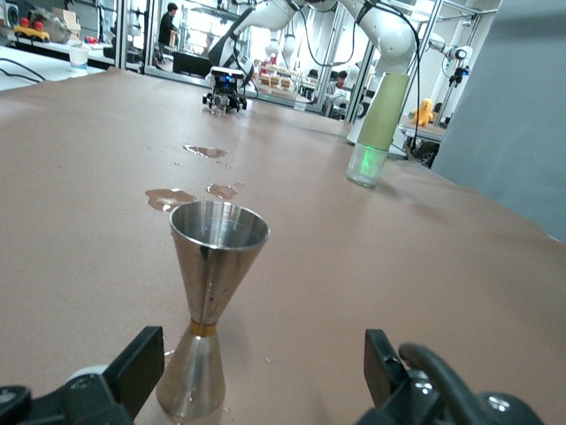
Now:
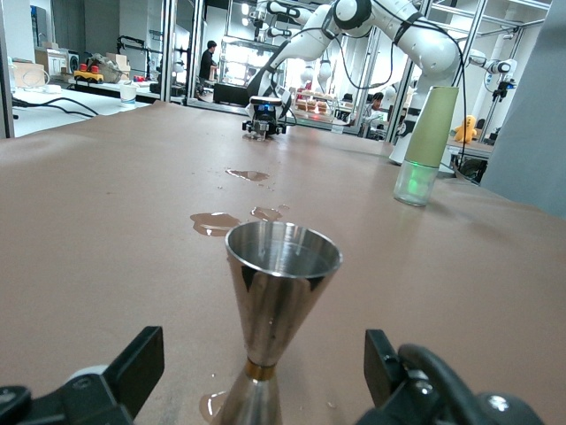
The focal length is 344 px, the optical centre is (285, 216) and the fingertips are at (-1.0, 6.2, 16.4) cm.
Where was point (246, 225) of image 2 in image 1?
[189, 205]
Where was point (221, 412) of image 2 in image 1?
[169, 366]
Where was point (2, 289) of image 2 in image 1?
out of view
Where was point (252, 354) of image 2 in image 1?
[194, 315]
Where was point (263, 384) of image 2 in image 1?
[204, 340]
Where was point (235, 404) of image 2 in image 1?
[181, 358]
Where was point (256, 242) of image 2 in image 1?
[198, 219]
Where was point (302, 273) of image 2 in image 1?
[238, 245]
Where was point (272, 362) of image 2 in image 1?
[212, 321]
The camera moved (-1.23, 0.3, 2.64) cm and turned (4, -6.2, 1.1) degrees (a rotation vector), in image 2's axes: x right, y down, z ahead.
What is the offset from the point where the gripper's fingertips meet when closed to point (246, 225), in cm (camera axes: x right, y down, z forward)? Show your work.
Same point in image 1: (189, 205)
Lens distortion: small
Corrected for the turn = (189, 205) rotated by (-4, 6.2, -1.1) degrees = (228, 230)
Shift in x = 228 - 246 = -18 px
Pixels from centre = 228 - 285 = -57 px
Depth = (focal length · move right - pixels from centre · move ahead) / shift = (344 · (-1.23) - (-57) · 2.64) / (-18) = (-423.12 - (-150.48)) / (-18) = -272.64 / (-18) = 15.1 cm
Right of the camera = (x - centre x) · depth / focal length = (246 - 285) · 15.1 / 344 = -1.7 cm
Down from the camera = (y - centre y) · depth / focal length = (225 - 216) · 15.1 / 344 = 0.4 cm
From the fingertips = (right, down, depth) - fingertips = (-1.7, 0.4, 15.1) - (-1.0, 6.2, 16.4) = (-0.7, -5.8, -1.3) cm
Between the fingers? no
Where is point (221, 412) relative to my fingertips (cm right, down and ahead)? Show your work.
Same point in image 1: (169, 366)
Lens distortion: small
Corrected for the turn = (169, 366) rotated by (-4, 6.2, -1.1) degrees = (209, 392)
Shift in y = 392 - 412 = -20 px
Pixels from centre = 392 - 216 = 176 px
Depth = (focal length · move down - pixels from centre · move ahead) / shift = (344 · 0.3 - 176 · 2.64) / (-20) = (103.2 - 464.64) / (-20) = -361.44 / (-20) = 18.1 cm
Right of the camera = (x - centre x) · depth / focal length = (221 - 285) · 18.1 / 344 = -3.4 cm
Down from the camera = (y - centre y) · depth / focal length = (412 - 216) · 18.1 / 344 = 10.3 cm
From the fingertips = (right, down, depth) - fingertips = (-3.4, 10.3, 18.1) - (-1.0, 6.2, 16.4) = (-2.4, 4.1, 1.7) cm
Between the fingers? no
